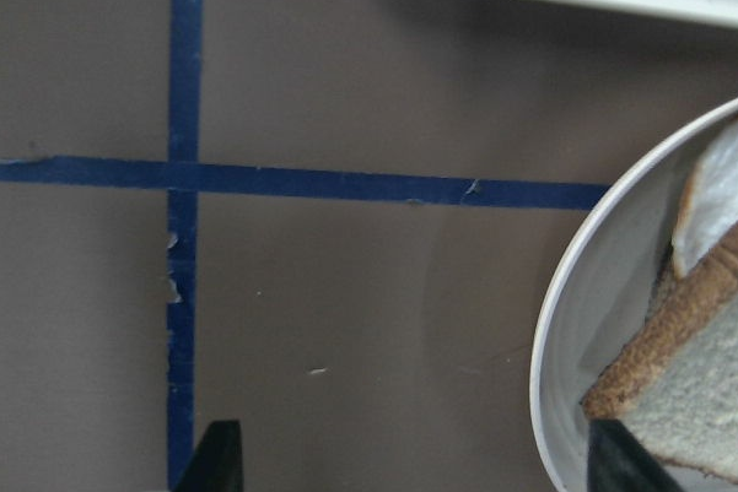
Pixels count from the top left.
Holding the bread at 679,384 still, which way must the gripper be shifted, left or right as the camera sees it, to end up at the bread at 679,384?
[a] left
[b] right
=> [b]
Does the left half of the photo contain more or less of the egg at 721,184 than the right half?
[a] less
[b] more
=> [a]
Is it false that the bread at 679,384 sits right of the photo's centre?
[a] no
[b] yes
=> [a]
